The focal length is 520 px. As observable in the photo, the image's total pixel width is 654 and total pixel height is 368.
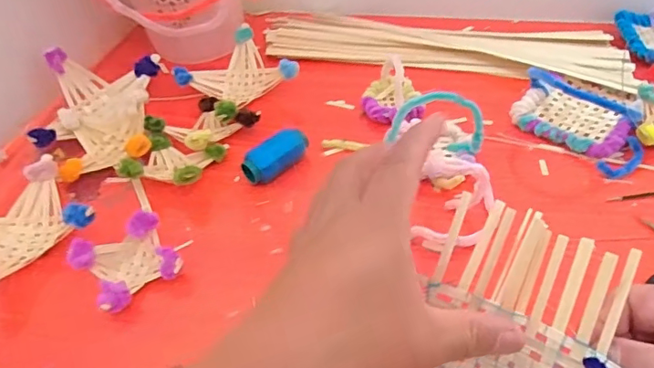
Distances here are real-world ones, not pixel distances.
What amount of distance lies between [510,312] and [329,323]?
0.10 metres

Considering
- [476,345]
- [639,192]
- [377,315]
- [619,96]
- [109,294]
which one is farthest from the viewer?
[619,96]

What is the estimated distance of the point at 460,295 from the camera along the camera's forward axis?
250 millimetres

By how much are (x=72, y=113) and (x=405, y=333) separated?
1.260 feet

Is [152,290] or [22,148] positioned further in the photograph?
[22,148]

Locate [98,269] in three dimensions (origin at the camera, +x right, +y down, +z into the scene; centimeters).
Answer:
(-14.4, 5.5, 34.9)

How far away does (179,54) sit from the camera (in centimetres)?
54.2

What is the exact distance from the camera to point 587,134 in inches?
16.24

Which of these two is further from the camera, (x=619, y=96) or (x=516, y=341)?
(x=619, y=96)

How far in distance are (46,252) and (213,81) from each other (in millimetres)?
206

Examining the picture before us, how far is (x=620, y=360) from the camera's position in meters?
0.21

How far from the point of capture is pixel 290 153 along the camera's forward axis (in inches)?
16.00

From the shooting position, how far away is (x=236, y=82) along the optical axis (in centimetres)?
50.5

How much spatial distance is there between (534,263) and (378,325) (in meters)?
0.09

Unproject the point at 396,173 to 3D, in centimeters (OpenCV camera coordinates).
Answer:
(3.1, -0.5, 23.3)

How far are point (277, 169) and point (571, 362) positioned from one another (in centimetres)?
24.9

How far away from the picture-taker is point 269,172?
1.313 feet

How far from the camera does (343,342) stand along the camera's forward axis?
184 mm

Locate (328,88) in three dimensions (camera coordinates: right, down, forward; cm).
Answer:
(0.3, -8.9, 49.2)

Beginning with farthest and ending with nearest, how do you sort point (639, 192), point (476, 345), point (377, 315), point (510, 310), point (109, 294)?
point (639, 192) → point (109, 294) → point (510, 310) → point (476, 345) → point (377, 315)

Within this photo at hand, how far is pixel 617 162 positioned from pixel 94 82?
1.458 ft

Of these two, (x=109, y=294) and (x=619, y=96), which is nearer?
(x=109, y=294)

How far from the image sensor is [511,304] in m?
0.24
